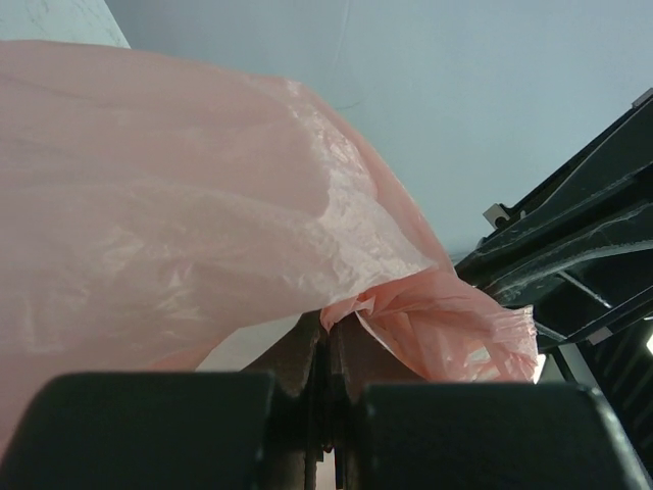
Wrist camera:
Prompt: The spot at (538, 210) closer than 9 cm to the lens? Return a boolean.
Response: False

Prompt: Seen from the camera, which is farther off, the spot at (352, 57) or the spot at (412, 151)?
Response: The spot at (412, 151)

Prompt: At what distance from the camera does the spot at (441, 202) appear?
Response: 74.7 cm

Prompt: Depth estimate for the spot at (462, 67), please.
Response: 57.7 cm

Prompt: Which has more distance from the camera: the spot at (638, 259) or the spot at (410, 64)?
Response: The spot at (410, 64)

